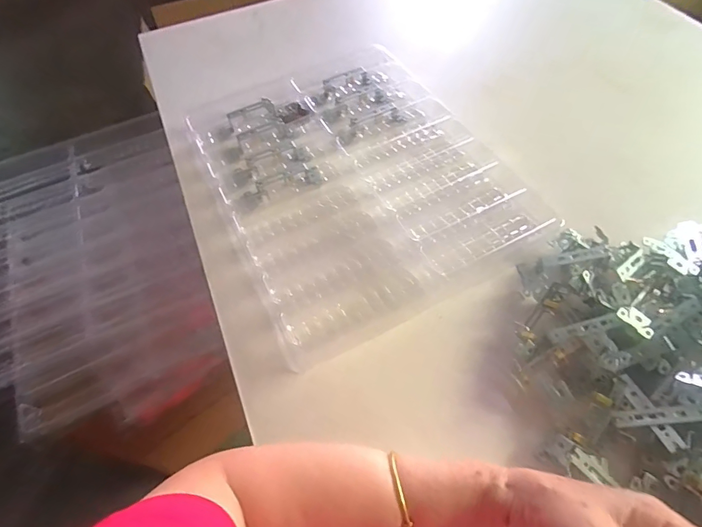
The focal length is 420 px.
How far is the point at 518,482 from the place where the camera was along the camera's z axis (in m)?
0.28

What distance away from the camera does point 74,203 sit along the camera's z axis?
0.67 m

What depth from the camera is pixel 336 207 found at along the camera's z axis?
54.5 centimetres

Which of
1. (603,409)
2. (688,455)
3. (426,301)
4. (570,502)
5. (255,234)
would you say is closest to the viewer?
(570,502)

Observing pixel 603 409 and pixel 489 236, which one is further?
pixel 489 236

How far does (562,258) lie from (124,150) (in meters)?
0.77

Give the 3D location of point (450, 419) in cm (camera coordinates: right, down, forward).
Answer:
(9.3, 14.5, 39.2)

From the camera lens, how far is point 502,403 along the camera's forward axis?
1.281ft

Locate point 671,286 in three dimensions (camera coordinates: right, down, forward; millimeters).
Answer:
(324, 23, 425)

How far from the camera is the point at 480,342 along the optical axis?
431mm

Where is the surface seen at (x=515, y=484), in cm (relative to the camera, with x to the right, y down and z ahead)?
(10.9, 14.7, 28.0)

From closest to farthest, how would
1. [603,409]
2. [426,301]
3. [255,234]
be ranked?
[603,409] → [426,301] → [255,234]

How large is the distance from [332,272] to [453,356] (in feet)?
0.54

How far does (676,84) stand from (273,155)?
0.65 metres

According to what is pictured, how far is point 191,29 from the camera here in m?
0.80

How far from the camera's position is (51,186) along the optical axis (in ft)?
2.45

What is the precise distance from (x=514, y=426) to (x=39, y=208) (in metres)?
0.81

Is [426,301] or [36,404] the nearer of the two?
[426,301]

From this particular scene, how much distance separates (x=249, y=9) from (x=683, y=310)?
90.2 cm

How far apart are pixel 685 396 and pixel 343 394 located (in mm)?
300

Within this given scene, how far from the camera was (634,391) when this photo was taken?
364mm

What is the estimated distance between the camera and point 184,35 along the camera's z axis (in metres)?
0.78

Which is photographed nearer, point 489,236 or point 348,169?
point 489,236
